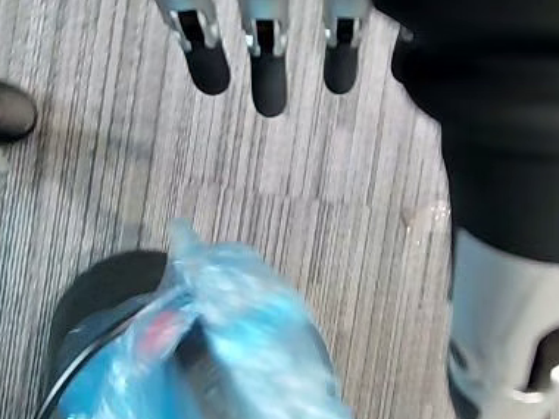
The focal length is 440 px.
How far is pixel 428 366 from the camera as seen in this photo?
0.721m

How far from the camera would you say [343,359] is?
63.8cm

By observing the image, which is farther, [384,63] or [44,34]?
[384,63]

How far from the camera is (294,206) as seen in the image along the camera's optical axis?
1.875 ft

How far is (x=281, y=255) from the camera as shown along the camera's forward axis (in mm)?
572

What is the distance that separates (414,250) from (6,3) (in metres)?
0.585

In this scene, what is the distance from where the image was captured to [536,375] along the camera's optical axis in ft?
0.202

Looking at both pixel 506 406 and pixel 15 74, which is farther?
pixel 15 74

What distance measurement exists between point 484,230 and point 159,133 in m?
0.471

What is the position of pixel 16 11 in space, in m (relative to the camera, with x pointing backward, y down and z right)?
(-0.427, -0.187, -0.245)

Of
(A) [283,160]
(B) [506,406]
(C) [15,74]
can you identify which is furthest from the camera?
(A) [283,160]

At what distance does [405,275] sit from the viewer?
26.42 inches

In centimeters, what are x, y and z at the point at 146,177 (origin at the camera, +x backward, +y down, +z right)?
(-49.1, -3.6, -14.2)

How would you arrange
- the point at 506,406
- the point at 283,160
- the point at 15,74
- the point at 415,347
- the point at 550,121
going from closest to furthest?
1. the point at 550,121
2. the point at 506,406
3. the point at 15,74
4. the point at 283,160
5. the point at 415,347

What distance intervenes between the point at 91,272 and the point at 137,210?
0.253 feet

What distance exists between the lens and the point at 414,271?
0.680 metres

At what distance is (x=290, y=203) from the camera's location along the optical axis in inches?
22.34

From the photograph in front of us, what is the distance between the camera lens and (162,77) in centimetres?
48.3

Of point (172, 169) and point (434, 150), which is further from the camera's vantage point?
point (434, 150)

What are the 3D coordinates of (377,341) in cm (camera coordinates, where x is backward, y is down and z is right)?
(-66.2, 19.6, 14.7)

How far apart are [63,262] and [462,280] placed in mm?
481

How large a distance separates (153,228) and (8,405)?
0.219 m

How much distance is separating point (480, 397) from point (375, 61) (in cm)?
58.9
